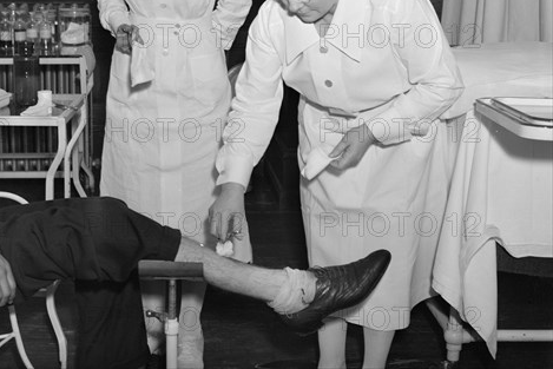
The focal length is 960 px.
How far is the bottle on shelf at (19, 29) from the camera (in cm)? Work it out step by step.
Endpoints: (20, 4), (19, 54)
Physical size ≈ 23.2 cm
Size in the image = √((20 − 19)² + (54 − 4)²) = 50 px
Depth = focal length × physical size / size in the image = 960 × 23.2 / 50 = 445.4 cm
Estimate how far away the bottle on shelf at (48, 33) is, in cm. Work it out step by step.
Endpoints: (47, 5), (48, 55)
Physical size ≈ 22.8 cm
Size in the image = √((48 − 47)² + (55 − 5)²) = 50 px
Depth = focal length × physical size / size in the image = 960 × 22.8 / 50 = 437.8 cm
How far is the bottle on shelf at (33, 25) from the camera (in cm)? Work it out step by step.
Endpoints: (36, 4), (34, 53)
Physical size ≈ 22.7 cm
Size in the image = √((36 − 34)² + (53 − 4)²) = 49 px
Depth = focal length × physical size / size in the image = 960 × 22.7 / 49 = 444.7 cm
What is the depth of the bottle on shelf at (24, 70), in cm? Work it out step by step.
Endpoints: (26, 39), (24, 110)
Physical size ≈ 22.9 cm
Size in the image = √((26 − 24)² + (110 − 39)²) = 71 px
Depth = focal length × physical size / size in the image = 960 × 22.9 / 71 = 309.6 cm
